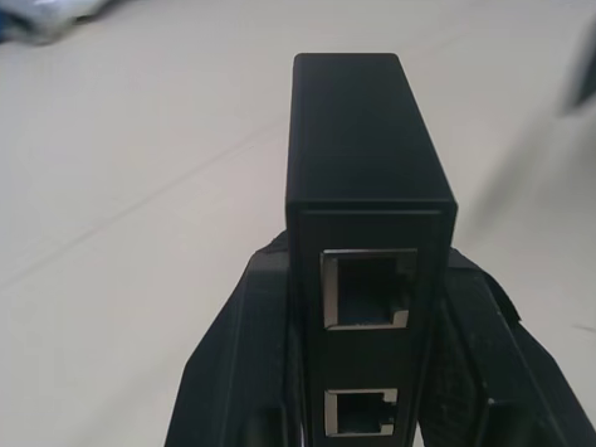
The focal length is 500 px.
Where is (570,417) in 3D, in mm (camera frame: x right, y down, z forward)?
(32, 23, 57)

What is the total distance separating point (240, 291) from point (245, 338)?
11mm

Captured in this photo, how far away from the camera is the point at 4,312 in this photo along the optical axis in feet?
0.733

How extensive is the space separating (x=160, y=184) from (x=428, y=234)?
249 millimetres

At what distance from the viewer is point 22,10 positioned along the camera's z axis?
16.79 inches

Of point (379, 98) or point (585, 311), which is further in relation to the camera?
point (585, 311)

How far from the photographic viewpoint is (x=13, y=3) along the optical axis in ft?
1.396

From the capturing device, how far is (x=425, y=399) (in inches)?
3.07

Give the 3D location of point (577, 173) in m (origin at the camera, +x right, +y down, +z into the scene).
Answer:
(0.172, -0.031, 0.299)

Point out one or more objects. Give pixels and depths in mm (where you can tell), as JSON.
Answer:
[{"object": "small black box", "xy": [364, 208], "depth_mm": 61}, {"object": "table", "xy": [93, 194]}]

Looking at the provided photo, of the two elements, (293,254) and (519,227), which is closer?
(293,254)

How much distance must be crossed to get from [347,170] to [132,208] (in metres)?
0.232

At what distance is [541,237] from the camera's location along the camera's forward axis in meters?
0.259

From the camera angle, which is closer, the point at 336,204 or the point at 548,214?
the point at 336,204

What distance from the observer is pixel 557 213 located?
272 mm

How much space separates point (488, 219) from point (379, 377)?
0.712ft

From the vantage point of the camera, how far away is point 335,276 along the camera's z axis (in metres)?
0.066

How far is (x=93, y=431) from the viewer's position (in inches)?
7.23
